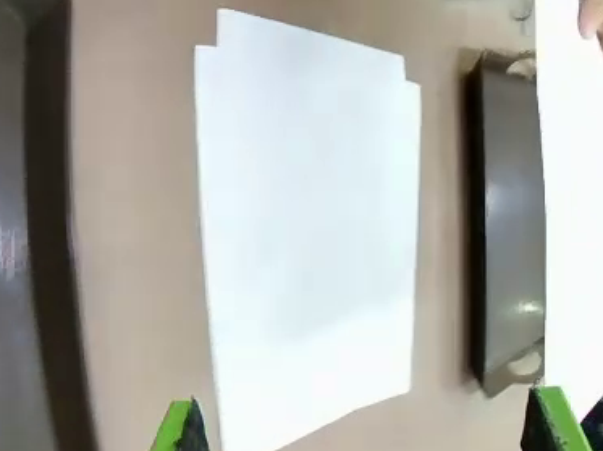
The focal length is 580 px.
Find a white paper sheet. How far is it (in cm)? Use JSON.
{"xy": [307, 118], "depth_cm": 43.9}
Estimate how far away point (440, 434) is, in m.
0.608
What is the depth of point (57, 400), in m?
0.285
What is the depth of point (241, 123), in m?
0.392
